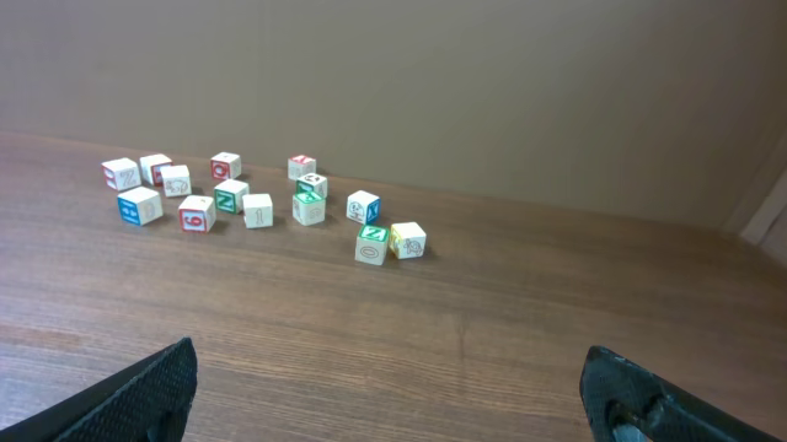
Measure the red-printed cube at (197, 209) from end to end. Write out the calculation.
Real span ~ 4.0 cm
Edges: (197, 195), (197, 231)
Span in pixels = 231 - 195 = 36 px
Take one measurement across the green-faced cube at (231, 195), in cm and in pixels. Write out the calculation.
Real span ~ 4.1 cm
Edges: (231, 179), (231, 213)
Span in pixels = 213 - 179 = 34 px
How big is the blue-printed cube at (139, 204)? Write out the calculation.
Real span ~ 4.2 cm
Edges: (134, 188), (146, 223)
Span in pixels = sqrt((146 - 134)**2 + (223 - 188)**2) = 37 px
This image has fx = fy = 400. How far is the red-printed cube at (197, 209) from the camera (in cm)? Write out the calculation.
Depth = focal length * real span / span in pixels = 400 * 4.0 / 36 = 44.4 cm
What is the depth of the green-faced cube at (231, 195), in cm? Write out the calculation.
Depth = focal length * real span / span in pixels = 400 * 4.1 / 34 = 48.2 cm
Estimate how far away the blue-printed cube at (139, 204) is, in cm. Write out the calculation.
Depth = focal length * real span / span in pixels = 400 * 4.2 / 37 = 45.4 cm
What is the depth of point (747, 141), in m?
0.573
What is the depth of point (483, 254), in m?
0.482
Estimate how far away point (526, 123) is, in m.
0.578
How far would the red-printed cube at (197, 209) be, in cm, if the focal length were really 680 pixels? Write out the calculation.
Depth = focal length * real span / span in pixels = 680 * 4.0 / 36 = 75.6 cm
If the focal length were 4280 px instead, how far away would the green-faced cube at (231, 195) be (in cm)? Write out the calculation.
Depth = focal length * real span / span in pixels = 4280 * 4.1 / 34 = 516.1 cm
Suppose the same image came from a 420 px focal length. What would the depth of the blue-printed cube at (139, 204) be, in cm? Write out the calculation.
Depth = focal length * real span / span in pixels = 420 * 4.2 / 37 = 47.7 cm
